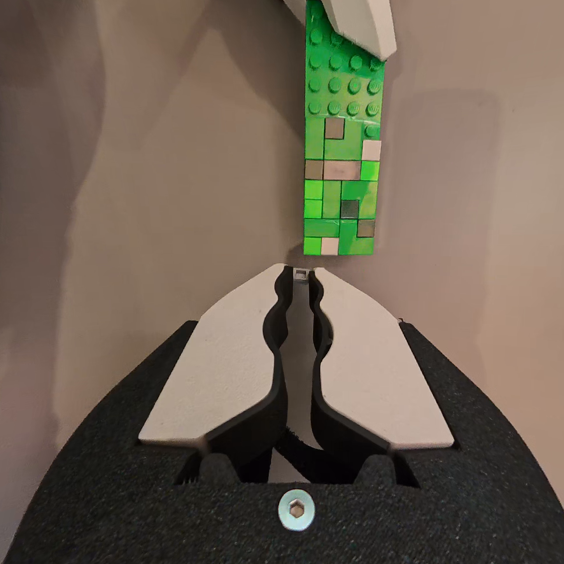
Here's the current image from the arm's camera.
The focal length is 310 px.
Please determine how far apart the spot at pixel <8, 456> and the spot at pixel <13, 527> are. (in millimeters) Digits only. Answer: 47
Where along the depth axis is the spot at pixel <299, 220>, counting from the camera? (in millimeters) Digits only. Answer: 169
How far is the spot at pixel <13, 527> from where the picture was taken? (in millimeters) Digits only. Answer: 205
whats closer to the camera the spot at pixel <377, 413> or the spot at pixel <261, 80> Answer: spot at pixel <377, 413>
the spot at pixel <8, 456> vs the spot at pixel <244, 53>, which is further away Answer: spot at pixel <8, 456>
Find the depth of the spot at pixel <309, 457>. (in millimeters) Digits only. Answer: 171
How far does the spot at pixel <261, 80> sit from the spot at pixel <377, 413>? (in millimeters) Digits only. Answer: 172
